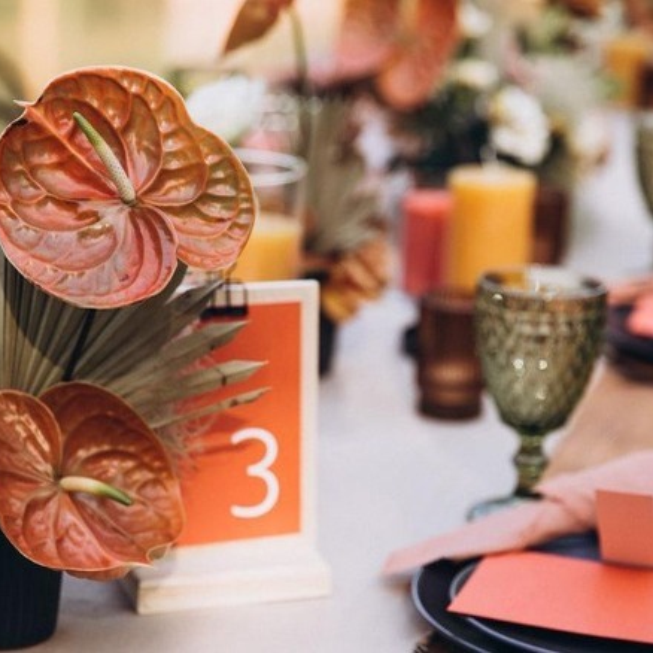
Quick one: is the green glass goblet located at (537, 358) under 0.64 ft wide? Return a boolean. true
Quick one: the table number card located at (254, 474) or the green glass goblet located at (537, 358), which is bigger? the table number card
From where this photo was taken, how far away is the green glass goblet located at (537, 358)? roughly 5.7 ft
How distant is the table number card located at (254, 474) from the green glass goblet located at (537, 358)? roughly 0.8 ft
